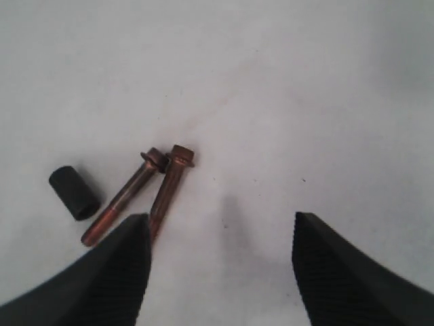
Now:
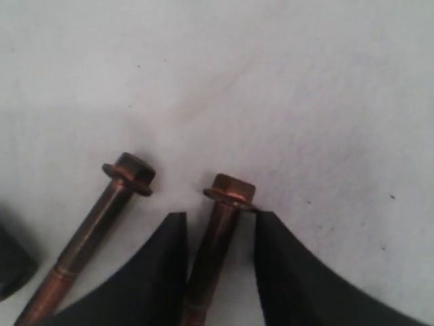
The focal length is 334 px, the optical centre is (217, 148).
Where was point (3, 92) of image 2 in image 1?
[92, 108]
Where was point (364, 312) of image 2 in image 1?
on the gripper
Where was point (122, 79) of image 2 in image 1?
[157, 104]
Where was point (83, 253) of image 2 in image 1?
[124, 197]
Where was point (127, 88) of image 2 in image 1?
[159, 110]
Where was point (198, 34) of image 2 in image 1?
[203, 81]
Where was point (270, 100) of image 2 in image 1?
[241, 121]
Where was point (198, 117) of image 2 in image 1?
[197, 128]
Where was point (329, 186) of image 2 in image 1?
[270, 174]
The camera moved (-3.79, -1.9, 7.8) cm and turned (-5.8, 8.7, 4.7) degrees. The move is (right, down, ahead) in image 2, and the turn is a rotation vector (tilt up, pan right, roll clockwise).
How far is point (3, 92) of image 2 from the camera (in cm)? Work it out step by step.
Match in image 1: (92, 108)
Lens distortion: small
With the camera's turn undone = (92, 108) rotated by (5.8, -8.7, -4.7) degrees = (23, 82)
Disparity in x = 23 - 3 = 20 px
Pixels from centre = 23 - 217 = -194 px
Depth = (focal length * move right - pixels from centre * move ahead) / disparity = (334 * (-3.79) - (-194) * 7.8) / 20 = (-1265.86 - (-1513.2)) / 20 = 247.34 / 20 = 12.4 cm
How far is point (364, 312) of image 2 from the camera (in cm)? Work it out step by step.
Match in image 1: it moves with the camera, so can't triangulate
Depth by eye ~ 6.2 cm
